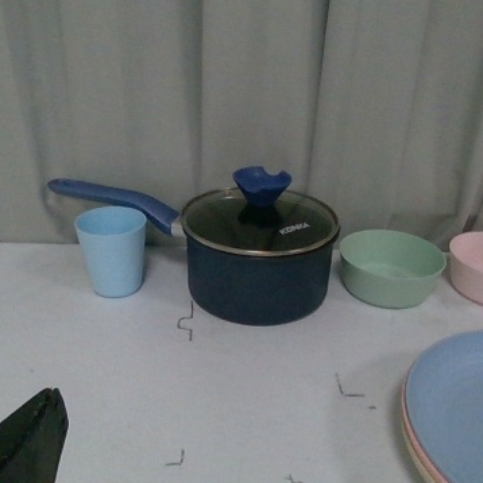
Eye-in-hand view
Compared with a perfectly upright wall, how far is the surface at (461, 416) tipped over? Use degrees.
87°

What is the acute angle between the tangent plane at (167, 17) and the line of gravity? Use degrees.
3°

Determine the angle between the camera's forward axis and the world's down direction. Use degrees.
64°

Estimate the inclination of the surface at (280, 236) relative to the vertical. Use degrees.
83°

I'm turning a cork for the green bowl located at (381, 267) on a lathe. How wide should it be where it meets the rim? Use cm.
10.8 centimeters

